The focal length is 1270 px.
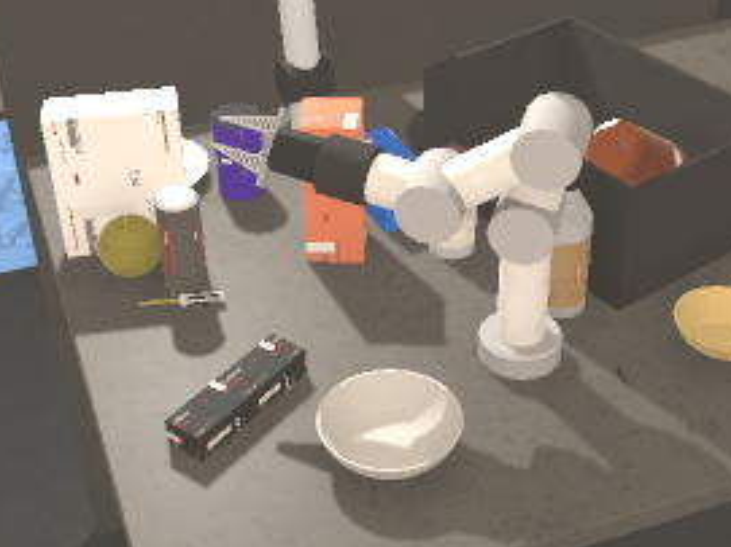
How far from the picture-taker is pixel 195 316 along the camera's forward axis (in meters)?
1.527

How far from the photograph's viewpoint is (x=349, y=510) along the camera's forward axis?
1.272m

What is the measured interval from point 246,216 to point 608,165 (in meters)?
0.481

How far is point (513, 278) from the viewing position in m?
1.361

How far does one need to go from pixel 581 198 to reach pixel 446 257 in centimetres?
23.3

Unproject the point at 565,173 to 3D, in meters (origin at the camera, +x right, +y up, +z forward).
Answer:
(0.198, 0.099, 1.251)

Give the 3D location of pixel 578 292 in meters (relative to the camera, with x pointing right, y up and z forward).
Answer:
(0.252, -0.021, 1.491)

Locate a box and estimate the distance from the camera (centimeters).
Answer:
(236, 397), 135.8 centimeters

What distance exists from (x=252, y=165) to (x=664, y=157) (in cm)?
55.2

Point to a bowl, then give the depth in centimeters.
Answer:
[726, 322], 148.6 centimeters

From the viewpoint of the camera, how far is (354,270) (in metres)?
1.593

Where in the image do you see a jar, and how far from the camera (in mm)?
[632, 152], 1558 mm

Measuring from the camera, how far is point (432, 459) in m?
1.264

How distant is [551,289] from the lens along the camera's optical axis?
4.871 ft

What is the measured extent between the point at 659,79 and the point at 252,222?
0.573 metres

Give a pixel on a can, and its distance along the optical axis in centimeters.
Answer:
(182, 241), 150.5 centimeters

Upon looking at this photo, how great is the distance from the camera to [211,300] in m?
1.535

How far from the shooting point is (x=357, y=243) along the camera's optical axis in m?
1.589
